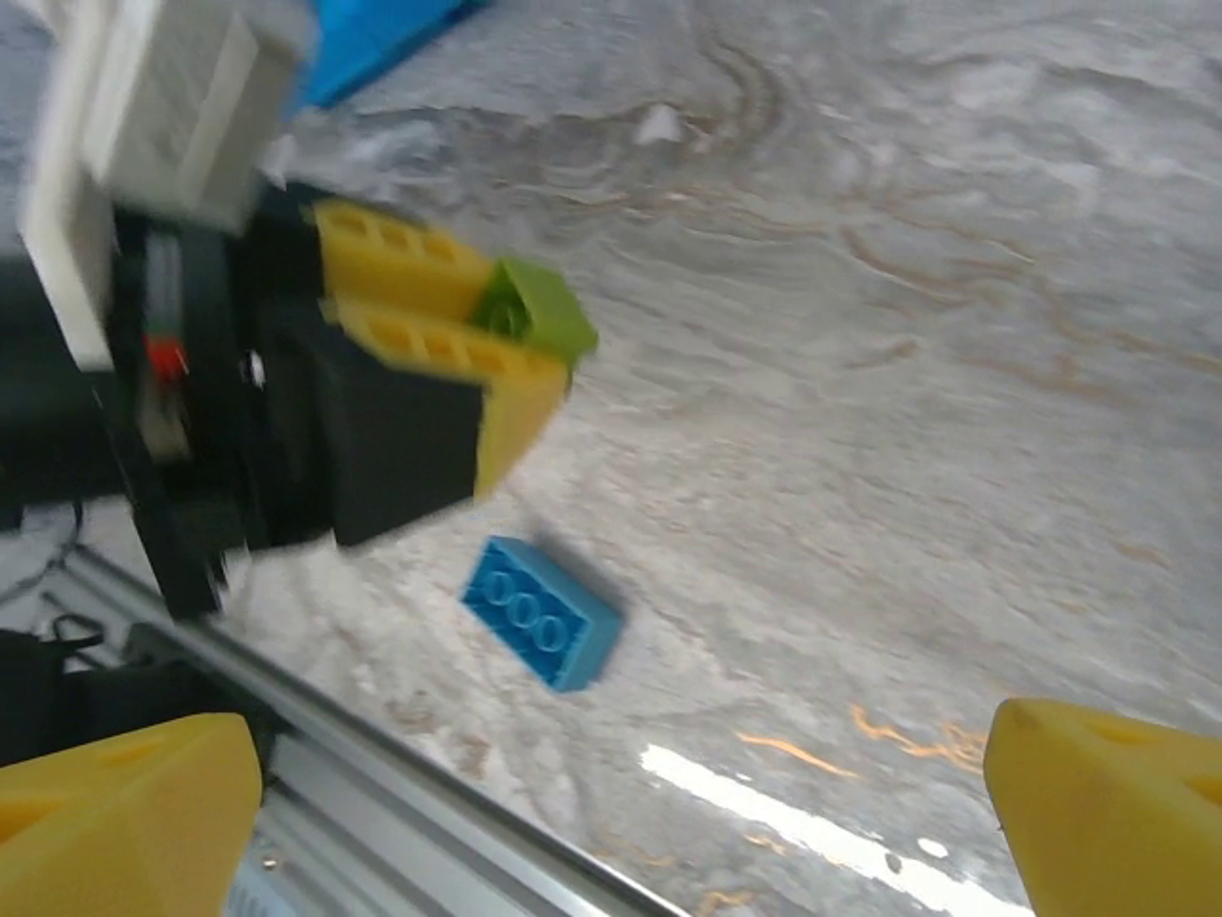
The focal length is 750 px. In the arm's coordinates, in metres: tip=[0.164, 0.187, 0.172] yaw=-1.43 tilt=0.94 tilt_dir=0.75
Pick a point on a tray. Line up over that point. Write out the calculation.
Tray: pixel (371, 37)
Where the gripper would land: (957, 696)
Error right in the picture ≈ -0.244 m
Error up in the picture ≈ 0.348 m
Picture right, in the arm's axes = (cos(yaw), sin(yaw)) = (cos(-1.43), sin(-1.43)) = (0.140, -0.990)
Picture up, in the arm's axes = (-sin(yaw), cos(yaw)) = (0.990, 0.140)
Move = error right · picture right + error up · picture up = -0.244 · (0.140, -0.990) + 0.348 · (0.990, 0.140) = (0.310, 0.290) m
Target = tip + move = (0.164, 0.187) + (0.310, 0.290) = (0.474, 0.477) m
Distance to move = √(0.310² + 0.290²) = 0.424 m
Lined up to begin with (within 0.02 m)? 0.424 ≥ 0.02, so no
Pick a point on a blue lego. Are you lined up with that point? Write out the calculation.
Blue lego: pixel (543, 612)
Where the gripper would land: (957, 696)
Error right in the picture ≈ -0.138 m
Error up in the picture ≈ 0.032 m
Picture right, in the arm's axes = (cos(yaw), sin(yaw)) = (cos(-1.43), sin(-1.43)) = (0.140, -0.990)
Picture up, in the arm's axes = (-sin(yaw), cos(yaw)) = (0.990, 0.140)
Move = error right · picture right + error up · picture up = -0.138 · (0.140, -0.990) + 0.032 · (0.990, 0.140) = (0.012, 0.141) m
Target = tip + move = (0.164, 0.187) + (0.012, 0.141) = (0.176, 0.328) m
Distance to move = √(0.012² + 0.141²) = 0.142 m
Lined up (within 0.02 m)? 0.142 ≥ 0.02, so no
